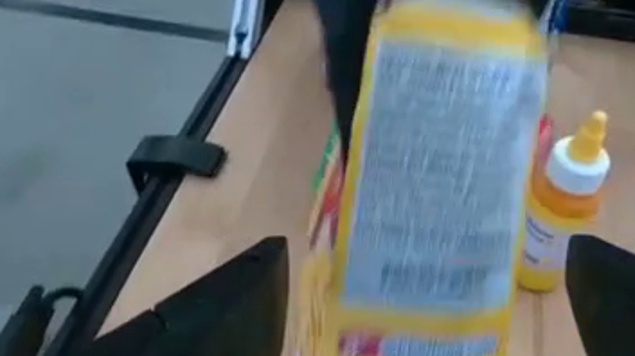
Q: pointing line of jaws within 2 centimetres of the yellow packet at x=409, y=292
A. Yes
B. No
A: A.
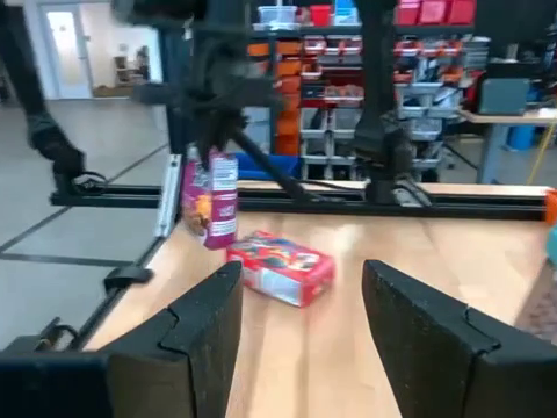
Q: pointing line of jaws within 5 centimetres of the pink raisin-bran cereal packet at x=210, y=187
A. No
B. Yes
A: A.
